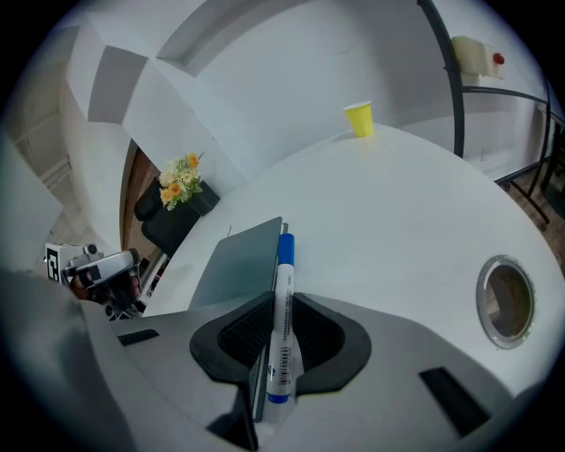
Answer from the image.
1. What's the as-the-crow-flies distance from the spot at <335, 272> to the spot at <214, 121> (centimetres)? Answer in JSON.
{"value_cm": 59.0}
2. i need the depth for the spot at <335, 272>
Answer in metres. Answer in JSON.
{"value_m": 0.106}
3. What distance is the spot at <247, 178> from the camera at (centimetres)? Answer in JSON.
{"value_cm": 53.7}
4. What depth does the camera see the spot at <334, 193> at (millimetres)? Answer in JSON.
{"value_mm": 179}
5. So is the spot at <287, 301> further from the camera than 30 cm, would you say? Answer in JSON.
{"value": false}
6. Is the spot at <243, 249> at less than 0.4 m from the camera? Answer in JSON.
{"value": true}
